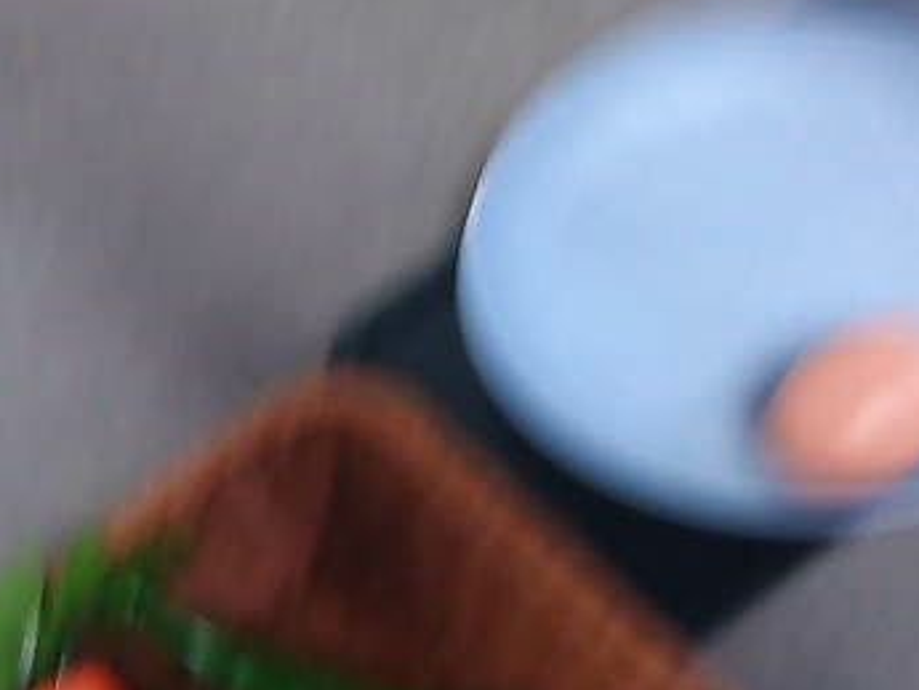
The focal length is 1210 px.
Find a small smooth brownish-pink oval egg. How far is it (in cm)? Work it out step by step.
Position in the image: (872, 400)
Opposite edges: (843, 331), (892, 478)
Size in the image = √((892 - 843)² + (478 - 331)²) = 155 px
True size ≈ 4.6 cm
Distance = focal length · true size / size in the image = 1210 · 4.6 / 155 = 35.9 cm
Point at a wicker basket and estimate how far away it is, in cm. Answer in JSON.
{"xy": [355, 539], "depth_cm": 38.5}
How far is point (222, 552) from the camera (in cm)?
37.4
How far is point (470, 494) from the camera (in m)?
0.336
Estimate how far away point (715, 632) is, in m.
0.365
